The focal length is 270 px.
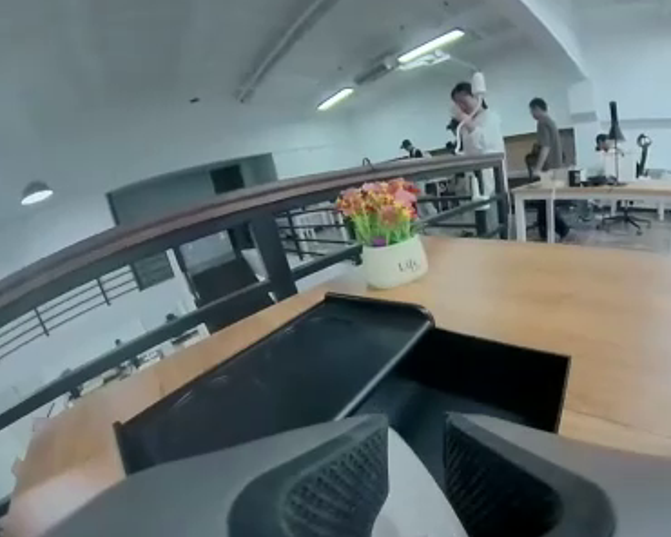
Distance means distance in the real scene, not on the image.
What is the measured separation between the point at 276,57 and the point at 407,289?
526.3cm

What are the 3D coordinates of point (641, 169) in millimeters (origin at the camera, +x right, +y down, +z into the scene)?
(3967, -1485, 2118)

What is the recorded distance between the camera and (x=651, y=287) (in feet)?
0.804

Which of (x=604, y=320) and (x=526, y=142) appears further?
(x=526, y=142)

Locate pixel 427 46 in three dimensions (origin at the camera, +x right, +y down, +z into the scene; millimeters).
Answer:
(1274, -3780, 3747)

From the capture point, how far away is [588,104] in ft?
9.834

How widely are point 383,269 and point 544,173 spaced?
2.210 metres

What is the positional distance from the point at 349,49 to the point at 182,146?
369.7 centimetres

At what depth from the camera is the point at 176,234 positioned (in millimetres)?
599

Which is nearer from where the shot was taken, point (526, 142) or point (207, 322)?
point (207, 322)

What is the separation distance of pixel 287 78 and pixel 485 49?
398.8 cm

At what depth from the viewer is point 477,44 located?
4052 millimetres

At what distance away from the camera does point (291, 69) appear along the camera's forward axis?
4.916m

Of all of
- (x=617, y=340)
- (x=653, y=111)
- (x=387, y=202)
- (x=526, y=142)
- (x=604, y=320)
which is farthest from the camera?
(x=526, y=142)

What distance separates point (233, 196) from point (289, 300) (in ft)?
0.912

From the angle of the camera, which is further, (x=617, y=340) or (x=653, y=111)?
(x=653, y=111)

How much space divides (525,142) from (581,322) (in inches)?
224.68

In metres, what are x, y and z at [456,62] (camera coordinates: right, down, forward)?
(2.055, -4.082, 4.285)

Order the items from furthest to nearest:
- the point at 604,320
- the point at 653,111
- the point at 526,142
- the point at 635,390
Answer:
the point at 526,142 > the point at 653,111 > the point at 604,320 > the point at 635,390

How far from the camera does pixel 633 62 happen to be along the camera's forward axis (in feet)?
6.911

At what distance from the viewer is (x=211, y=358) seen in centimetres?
50.4

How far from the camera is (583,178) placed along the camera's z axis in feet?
4.708

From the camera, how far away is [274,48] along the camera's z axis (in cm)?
391.0
